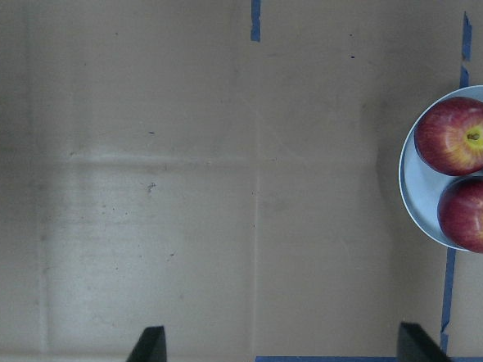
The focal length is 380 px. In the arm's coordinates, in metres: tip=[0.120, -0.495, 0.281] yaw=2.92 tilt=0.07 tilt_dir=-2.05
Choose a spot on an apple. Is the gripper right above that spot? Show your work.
Apple: pixel (459, 133)
Spot straight below the gripper: (258, 234)
Gap right in the image ≈ 0.190 m
Gap up in the image ≈ 0.104 m
Image right, in the arm's axes = (cos(yaw), sin(yaw)) = (cos(2.92), sin(2.92)) = (-0.976, 0.220)
Image up, in the arm's axes = (-sin(yaw), cos(yaw)) = (-0.220, -0.976)
Move = gap right × image right + gap up × image up = 0.190 × (-0.976, 0.220) + 0.104 × (-0.220, -0.976) = (-0.208, -0.060) m
Target = tip + move = (0.120, -0.495) + (-0.208, -0.060) = (-0.088, -0.555) m
Length of the move = √((-0.208)² + (-0.060)²) = 0.216 m
Lined up (within 0.02 m)? 0.216 ≥ 0.02, so no
